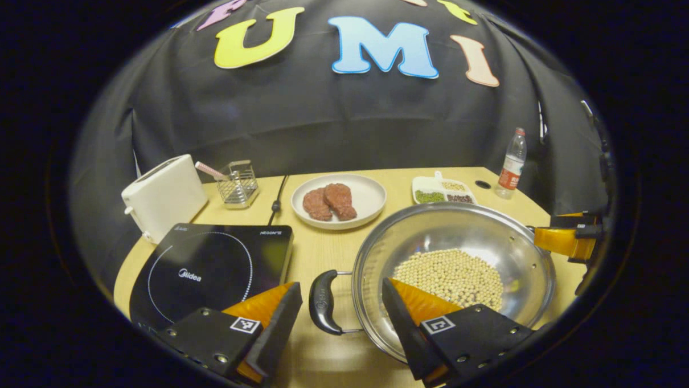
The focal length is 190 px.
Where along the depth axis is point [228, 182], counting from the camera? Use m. about 0.418 m
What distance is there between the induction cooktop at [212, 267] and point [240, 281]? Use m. about 0.056 m
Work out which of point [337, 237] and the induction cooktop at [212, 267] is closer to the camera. the induction cooktop at [212, 267]
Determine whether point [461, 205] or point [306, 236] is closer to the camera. point [461, 205]
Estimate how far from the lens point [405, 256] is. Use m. about 0.241 m
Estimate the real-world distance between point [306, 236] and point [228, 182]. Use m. about 0.287 m
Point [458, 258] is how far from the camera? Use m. about 0.226 m
